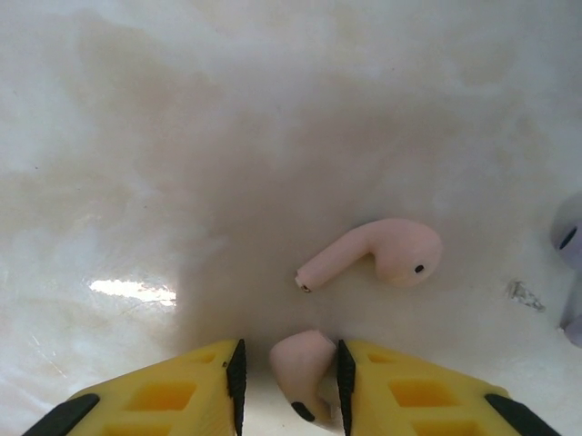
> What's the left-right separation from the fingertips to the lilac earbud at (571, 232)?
64 mm to the right
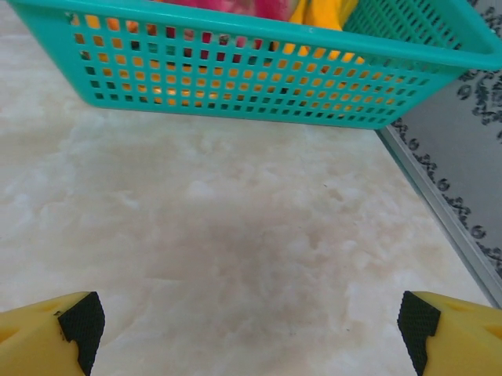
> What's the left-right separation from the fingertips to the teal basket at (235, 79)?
11 mm to the left
